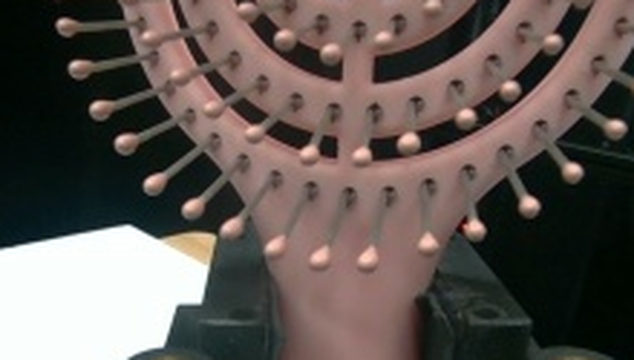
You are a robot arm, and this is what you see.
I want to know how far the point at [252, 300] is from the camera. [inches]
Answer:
3.1
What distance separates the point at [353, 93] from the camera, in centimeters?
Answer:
8.4
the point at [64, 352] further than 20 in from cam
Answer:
No.
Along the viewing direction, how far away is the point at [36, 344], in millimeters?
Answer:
393
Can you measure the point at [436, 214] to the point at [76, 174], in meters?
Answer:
1.211
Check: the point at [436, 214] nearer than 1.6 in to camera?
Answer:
No.
